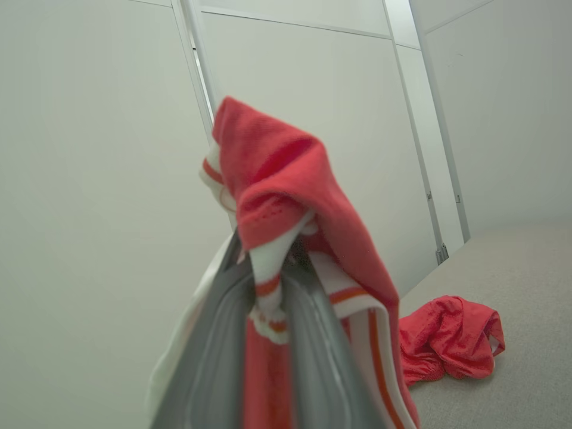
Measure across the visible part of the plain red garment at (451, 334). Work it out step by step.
Actual size ≈ 12.4 cm
Edge pixels: (447, 296), (456, 378)
Apparent size = √((456 - 447)² + (378 - 296)²) = 82 px
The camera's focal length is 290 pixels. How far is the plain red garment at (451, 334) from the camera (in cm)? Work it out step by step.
Depth = focal length × actual size / apparent size = 290 × 12.4 / 82 = 43.9 cm
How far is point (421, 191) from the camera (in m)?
1.31
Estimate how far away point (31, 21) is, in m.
0.51
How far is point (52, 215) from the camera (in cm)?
53.2
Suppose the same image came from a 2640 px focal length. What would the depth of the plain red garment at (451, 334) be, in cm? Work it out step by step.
Depth = focal length × actual size / apparent size = 2640 × 12.4 / 82 = 399.2 cm
